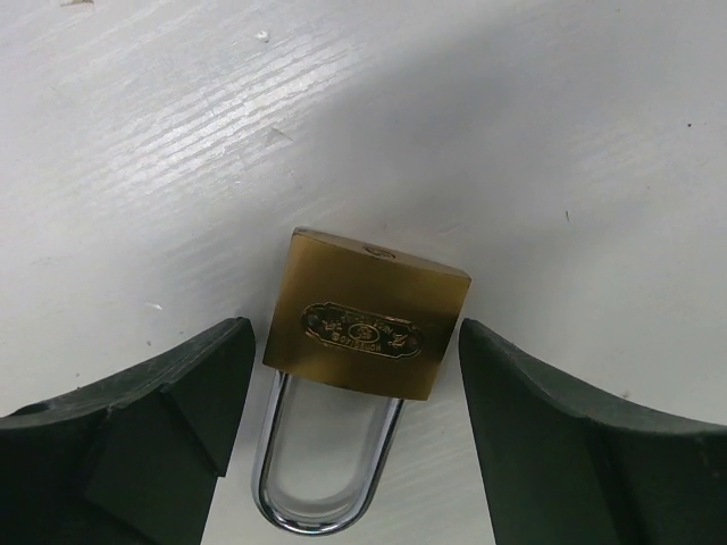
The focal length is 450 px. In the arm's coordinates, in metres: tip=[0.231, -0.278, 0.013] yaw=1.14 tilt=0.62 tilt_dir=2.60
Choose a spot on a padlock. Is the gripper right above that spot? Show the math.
Padlock: pixel (367, 315)
Where the gripper would land: (348, 324)
Gap right in the picture ≈ 0.005 m
Gap up in the picture ≈ 0.009 m
Picture right, in the arm's axes = (cos(yaw), sin(yaw)) = (cos(1.14), sin(1.14)) = (0.418, 0.909)
Picture up, in the arm's axes = (-sin(yaw), cos(yaw)) = (-0.909, 0.418)
Move = gap right * picture right + gap up * picture up = 0.005 * (0.418, 0.909) + 0.009 * (-0.909, 0.418) = (-0.006, 0.008) m
Goal = tip + move = (0.231, -0.278) + (-0.006, 0.008) = (0.225, -0.270) m
Distance to move = sqrt((-0.006)^2 + 0.008^2) = 0.010 m
Lined up (within 0.02 m)? 0.010 < 0.02, so yes
